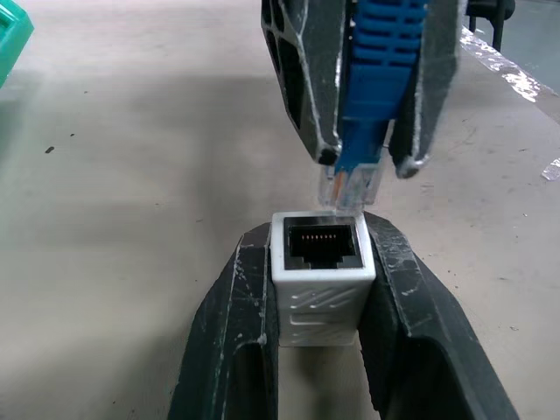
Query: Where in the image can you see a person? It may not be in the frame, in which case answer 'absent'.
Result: absent
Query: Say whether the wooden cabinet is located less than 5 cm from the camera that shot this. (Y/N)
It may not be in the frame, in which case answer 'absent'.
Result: absent
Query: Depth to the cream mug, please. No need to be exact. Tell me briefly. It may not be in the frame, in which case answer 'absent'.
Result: absent
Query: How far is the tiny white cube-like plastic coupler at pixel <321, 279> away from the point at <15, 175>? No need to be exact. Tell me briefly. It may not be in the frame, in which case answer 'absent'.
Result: About 12 cm, straight-line.
